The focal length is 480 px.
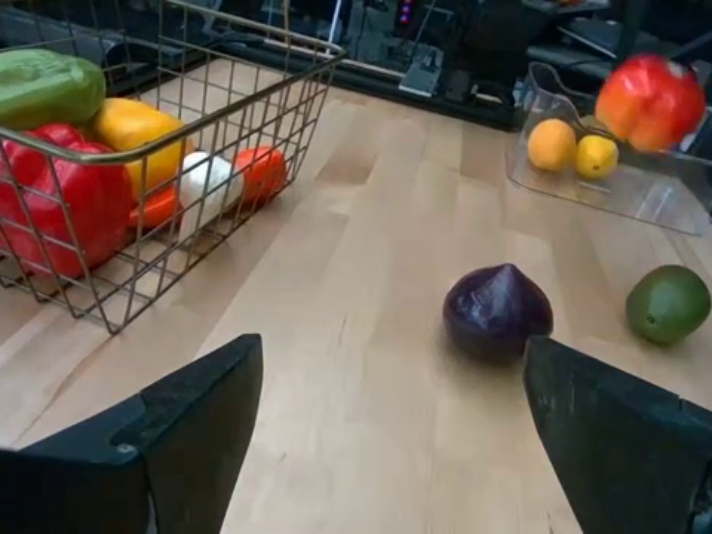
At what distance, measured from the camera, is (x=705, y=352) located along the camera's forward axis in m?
0.384

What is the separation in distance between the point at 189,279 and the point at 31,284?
0.314 feet

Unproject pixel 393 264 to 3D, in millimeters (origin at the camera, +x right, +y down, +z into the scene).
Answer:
(31, -2, 397)

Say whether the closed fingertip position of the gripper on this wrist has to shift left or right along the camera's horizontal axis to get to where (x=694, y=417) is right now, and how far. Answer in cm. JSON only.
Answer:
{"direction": "right", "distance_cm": 3.9}

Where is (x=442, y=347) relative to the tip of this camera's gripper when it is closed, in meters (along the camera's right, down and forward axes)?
(0.050, 0.035, 0.221)

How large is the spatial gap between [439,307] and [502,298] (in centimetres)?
6.9

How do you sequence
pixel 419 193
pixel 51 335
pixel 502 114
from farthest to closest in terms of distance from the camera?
pixel 502 114, pixel 419 193, pixel 51 335

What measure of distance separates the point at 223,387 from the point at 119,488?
0.029 metres

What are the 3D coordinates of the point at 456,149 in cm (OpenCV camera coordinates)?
(13.2, -15.6, 63.6)

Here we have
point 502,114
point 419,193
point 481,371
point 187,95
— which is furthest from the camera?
point 502,114

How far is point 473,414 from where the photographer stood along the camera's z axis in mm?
289

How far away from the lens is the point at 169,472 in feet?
0.213

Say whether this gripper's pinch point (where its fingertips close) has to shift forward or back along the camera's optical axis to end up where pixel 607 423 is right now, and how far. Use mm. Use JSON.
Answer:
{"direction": "back", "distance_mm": 33}

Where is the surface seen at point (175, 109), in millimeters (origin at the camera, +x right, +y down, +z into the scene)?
(-212, -185, 563)

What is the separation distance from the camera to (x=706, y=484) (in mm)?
58

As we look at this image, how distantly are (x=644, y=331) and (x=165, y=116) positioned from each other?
407 mm

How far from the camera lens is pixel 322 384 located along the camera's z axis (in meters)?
0.285

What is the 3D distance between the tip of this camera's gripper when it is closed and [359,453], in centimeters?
16.5

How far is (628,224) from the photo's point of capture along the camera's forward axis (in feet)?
1.805

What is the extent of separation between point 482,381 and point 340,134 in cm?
38.9

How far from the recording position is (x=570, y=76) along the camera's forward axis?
927 mm

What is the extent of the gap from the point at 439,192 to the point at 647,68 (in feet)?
0.699

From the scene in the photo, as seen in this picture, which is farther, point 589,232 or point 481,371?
point 589,232

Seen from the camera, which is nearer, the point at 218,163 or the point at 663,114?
the point at 218,163

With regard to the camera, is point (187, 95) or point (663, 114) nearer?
point (663, 114)

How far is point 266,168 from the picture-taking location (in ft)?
1.320

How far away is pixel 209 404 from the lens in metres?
0.076
